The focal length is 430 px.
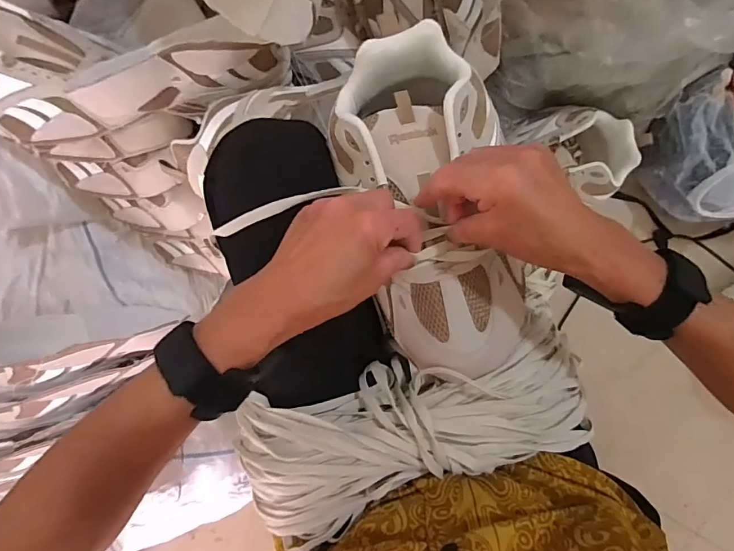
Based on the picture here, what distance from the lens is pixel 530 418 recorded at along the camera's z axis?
1.070 feet

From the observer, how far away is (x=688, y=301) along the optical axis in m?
0.248

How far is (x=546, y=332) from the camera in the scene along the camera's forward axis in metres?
0.372

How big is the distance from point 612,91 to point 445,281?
0.480 m

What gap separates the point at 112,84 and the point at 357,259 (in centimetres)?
30.5

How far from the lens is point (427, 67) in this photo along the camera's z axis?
13.88 inches

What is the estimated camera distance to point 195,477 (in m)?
0.616

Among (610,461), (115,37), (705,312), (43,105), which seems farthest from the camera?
(610,461)

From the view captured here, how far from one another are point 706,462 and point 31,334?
3.563ft

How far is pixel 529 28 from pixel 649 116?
0.716ft

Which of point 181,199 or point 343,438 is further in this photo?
point 181,199

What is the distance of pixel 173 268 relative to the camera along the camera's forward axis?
655mm

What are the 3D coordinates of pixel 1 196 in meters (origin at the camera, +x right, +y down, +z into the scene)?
(-0.471, -0.099, 0.602)

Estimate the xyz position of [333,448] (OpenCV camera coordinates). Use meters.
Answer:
(-0.025, 0.134, 0.331)

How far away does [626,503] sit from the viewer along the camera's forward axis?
33.2cm

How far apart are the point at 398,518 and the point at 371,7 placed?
523 mm

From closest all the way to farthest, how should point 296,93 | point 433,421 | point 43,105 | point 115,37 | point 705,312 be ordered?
point 705,312 → point 433,421 → point 296,93 → point 43,105 → point 115,37

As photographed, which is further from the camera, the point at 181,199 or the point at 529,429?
the point at 181,199

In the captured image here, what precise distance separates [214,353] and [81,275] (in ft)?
1.728

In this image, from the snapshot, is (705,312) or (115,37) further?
(115,37)

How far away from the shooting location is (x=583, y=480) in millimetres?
332

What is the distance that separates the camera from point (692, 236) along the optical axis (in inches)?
26.00

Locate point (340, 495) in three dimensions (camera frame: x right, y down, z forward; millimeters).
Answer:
(-20, 176, 337)
